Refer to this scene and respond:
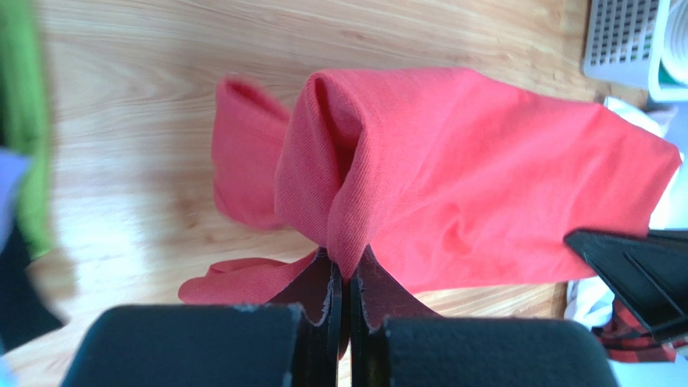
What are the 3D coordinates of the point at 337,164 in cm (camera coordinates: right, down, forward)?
(-0.4, -1.1, 11.6)

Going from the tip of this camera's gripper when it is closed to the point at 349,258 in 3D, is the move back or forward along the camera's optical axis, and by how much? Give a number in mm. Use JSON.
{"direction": "back", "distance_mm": 43}

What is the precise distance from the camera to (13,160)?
0.611ft

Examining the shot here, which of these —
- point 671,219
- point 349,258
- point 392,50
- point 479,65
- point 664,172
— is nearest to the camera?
point 349,258

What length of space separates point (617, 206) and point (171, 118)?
1.100 ft

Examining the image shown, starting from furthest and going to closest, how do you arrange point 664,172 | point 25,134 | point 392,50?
point 392,50
point 664,172
point 25,134

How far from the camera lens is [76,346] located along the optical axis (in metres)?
0.268

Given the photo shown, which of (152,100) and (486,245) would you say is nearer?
(486,245)

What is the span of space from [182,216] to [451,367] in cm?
29.6

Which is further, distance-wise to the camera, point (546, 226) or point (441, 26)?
point (441, 26)

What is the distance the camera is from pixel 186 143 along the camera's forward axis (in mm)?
278

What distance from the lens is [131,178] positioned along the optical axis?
0.866 ft

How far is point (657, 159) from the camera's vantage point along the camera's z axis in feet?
0.777

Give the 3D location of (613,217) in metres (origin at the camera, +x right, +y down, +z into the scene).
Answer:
(0.188, 0.015, 0.245)

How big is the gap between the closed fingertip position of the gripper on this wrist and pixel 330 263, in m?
0.043

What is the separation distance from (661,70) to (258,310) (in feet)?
2.123

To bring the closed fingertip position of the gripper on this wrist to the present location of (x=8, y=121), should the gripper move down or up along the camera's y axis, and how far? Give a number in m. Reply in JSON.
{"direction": "up", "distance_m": 0.063}

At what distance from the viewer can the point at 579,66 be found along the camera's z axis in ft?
1.693

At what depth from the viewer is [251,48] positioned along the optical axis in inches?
11.31

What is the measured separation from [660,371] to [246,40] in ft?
3.123

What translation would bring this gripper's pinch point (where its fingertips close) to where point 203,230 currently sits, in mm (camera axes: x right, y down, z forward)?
(-124, 10, 149)

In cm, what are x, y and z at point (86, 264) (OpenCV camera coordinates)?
(-19.8, 5.1, 26.1)

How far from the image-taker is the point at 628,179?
239 millimetres

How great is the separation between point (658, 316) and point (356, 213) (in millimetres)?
261

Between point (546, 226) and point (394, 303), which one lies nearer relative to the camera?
point (394, 303)

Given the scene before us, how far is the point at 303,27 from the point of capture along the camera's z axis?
0.999 feet

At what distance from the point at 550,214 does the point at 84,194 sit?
0.333 metres
